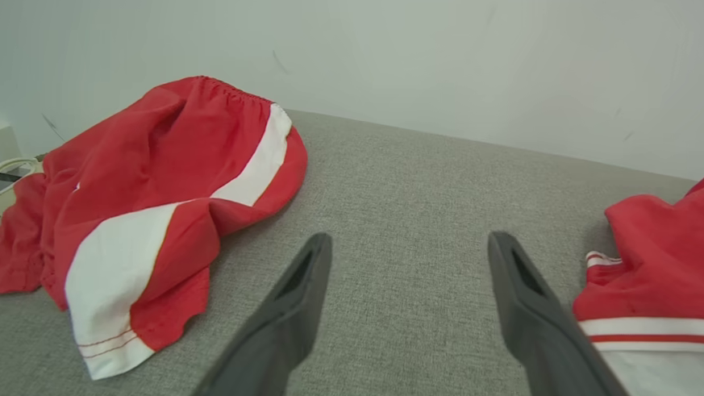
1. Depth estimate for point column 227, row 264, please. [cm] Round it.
24
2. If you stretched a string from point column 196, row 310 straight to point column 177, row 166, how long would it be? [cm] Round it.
12
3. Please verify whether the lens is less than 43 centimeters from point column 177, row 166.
yep
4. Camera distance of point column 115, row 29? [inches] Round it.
26
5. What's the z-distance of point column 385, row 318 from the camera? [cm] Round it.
21
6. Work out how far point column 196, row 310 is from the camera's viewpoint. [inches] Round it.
8
